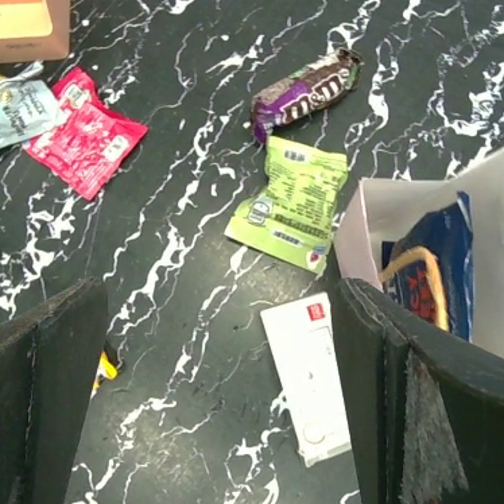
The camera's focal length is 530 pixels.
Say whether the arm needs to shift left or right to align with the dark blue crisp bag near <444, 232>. Right
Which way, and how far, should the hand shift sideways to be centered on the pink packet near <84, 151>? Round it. Left 13 centimeters
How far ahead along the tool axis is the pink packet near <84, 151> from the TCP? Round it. 27 centimeters
